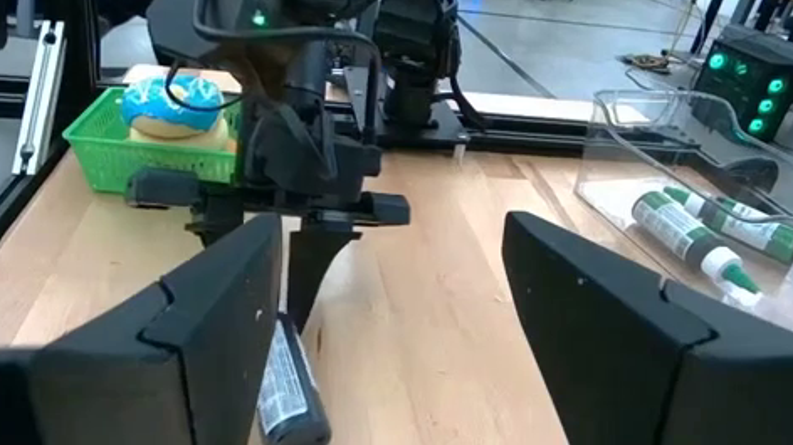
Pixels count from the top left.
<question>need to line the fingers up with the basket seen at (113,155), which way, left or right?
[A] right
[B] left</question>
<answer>B</answer>
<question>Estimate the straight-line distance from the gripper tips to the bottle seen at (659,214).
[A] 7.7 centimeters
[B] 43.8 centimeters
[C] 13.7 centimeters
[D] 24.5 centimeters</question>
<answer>B</answer>
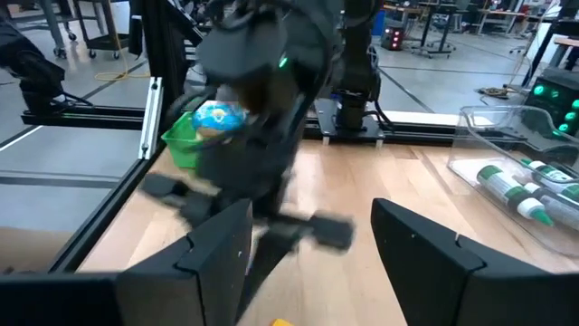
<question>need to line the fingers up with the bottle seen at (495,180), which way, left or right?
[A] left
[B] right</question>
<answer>B</answer>
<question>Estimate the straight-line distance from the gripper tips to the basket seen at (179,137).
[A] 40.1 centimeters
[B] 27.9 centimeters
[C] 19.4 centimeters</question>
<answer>A</answer>
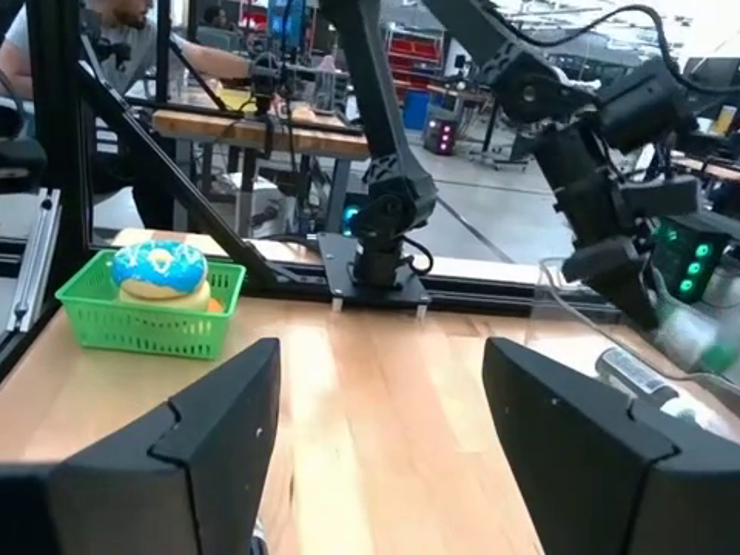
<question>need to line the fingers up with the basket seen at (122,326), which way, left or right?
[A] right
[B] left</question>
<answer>B</answer>
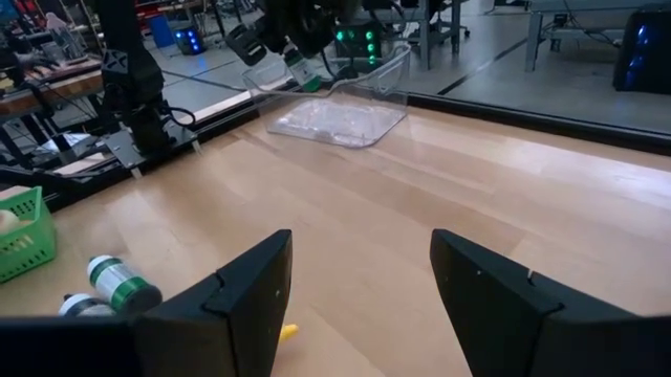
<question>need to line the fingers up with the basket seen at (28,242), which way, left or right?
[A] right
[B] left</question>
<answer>B</answer>
